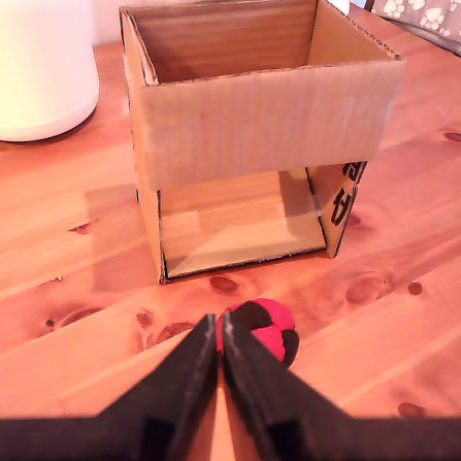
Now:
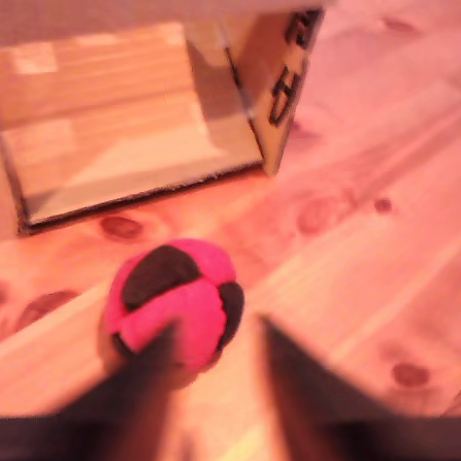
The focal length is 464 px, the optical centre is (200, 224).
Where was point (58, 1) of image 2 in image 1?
[208, 167]
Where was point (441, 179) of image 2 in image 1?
out of view
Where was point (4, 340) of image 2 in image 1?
[150, 347]
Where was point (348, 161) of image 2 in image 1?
[392, 251]
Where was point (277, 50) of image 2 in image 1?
[338, 176]
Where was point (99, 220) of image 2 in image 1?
[209, 278]
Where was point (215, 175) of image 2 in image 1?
[289, 254]
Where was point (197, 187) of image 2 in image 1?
[277, 261]
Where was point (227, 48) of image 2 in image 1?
[306, 167]
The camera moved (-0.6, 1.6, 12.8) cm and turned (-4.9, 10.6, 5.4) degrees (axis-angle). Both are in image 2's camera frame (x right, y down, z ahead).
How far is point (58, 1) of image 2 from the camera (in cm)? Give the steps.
In image 1: (208, 167)
Lens distortion: small
Without the rotation = (208, 167) rotated by (4.9, -10.6, -5.4) degrees = (113, 129)
Shift in y = 129 - 1 = 128 px
Pixels from centre = 129 - 224 = -95 px
Depth = (focal length * move down - pixels from centre * move ahead) / shift = (464 * 1.6 - (-95) * 12.8) / 128 = (742.4 - (-1216)) / 128 = 1958.4 / 128 = 15.3 cm
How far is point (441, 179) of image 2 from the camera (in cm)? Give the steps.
In image 1: out of view, so can't triangulate
Depth ~ 29.6 cm
